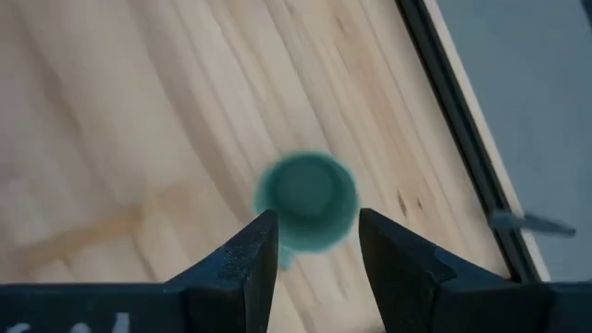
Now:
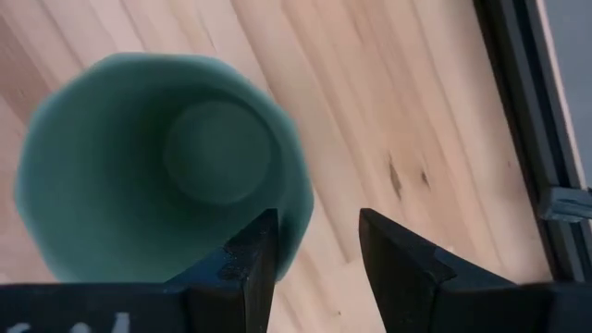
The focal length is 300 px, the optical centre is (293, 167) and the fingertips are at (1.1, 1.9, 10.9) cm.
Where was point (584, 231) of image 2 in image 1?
[519, 240]
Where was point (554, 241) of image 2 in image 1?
[505, 248]
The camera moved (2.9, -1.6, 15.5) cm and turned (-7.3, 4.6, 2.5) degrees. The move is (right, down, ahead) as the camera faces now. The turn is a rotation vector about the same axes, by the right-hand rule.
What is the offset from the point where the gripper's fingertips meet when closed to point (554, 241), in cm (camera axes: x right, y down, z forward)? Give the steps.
Same point in image 1: (505, 248)
Lens distortion: small
Corrected for the turn = (505, 248) rotated by (7.3, -4.6, -2.5) degrees = (469, 197)
Parallax in x = 469 - 554 = -85 px
Pixels from centre = 469 - 293 = 176 px
Depth = (focal length * move right - pixels from centre * move ahead) / parallax = (300 * 2.9 - 176 * 15.5) / (-85) = (870 - 2728) / (-85) = -1858 / (-85) = 21.9 cm
Right of the camera ~ 19.4 cm
Down from the camera ~ 5.5 cm
Offset = (right, down, depth) - fingertips = (19.4, 5.5, 21.9) - (1.1, 1.9, 10.9) = (18.3, 3.6, 11.0) cm
Between the fingers? no
